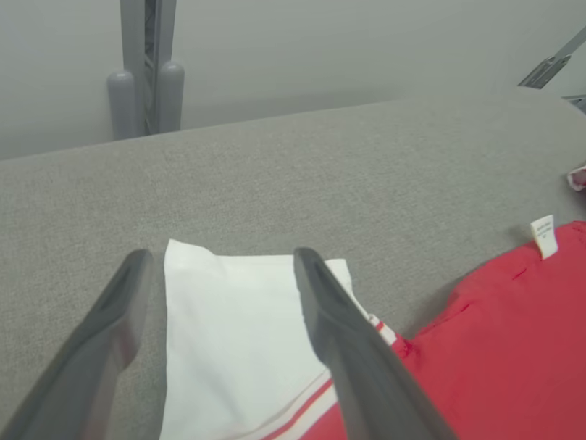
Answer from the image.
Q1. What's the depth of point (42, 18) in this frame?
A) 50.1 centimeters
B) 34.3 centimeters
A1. B)

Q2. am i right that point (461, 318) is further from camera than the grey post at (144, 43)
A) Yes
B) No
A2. B)

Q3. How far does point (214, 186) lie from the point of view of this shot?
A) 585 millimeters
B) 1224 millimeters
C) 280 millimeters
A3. C)

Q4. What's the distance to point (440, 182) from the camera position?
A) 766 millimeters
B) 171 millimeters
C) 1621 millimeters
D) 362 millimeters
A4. D)

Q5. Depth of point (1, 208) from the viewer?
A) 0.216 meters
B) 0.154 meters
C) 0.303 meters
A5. A)

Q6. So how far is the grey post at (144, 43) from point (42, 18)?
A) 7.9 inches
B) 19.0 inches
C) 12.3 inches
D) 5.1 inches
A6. D)

